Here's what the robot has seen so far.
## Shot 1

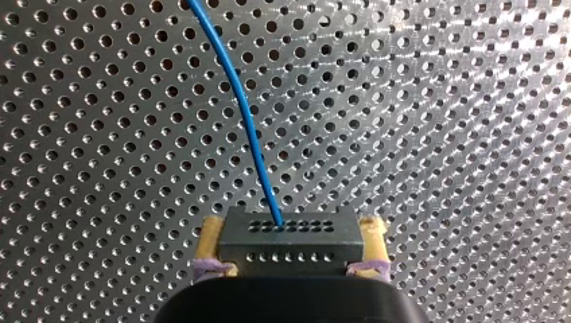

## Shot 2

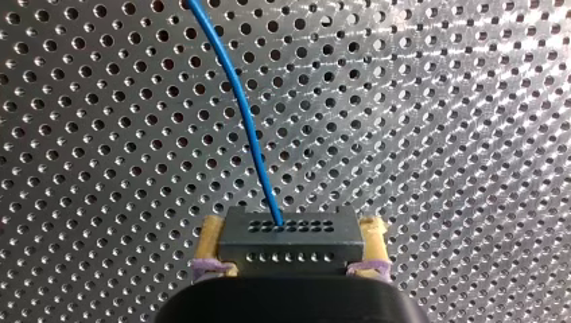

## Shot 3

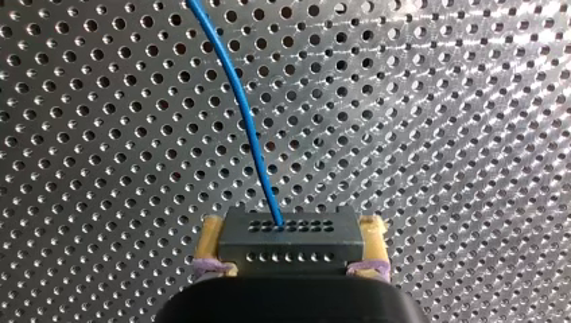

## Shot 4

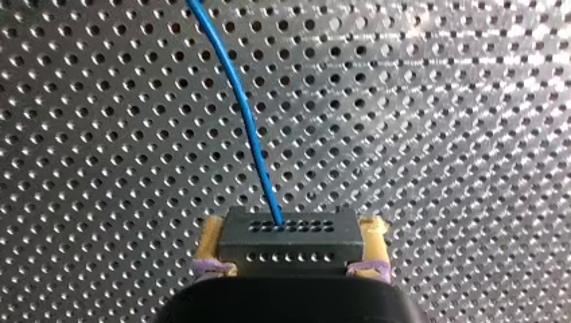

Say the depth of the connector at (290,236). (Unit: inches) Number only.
4.5
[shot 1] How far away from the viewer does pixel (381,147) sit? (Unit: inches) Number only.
13.4
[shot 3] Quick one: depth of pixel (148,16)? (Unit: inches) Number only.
11.5
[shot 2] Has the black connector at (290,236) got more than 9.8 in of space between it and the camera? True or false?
False
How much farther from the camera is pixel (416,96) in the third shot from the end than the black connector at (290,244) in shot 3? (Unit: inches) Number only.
8.5
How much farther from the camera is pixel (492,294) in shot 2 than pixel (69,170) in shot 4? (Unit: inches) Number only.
2.4
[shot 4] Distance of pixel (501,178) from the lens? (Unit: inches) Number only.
14.2
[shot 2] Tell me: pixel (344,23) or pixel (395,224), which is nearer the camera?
pixel (344,23)
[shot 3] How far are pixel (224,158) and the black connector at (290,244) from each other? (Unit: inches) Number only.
9.0
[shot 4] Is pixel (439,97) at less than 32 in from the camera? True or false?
True
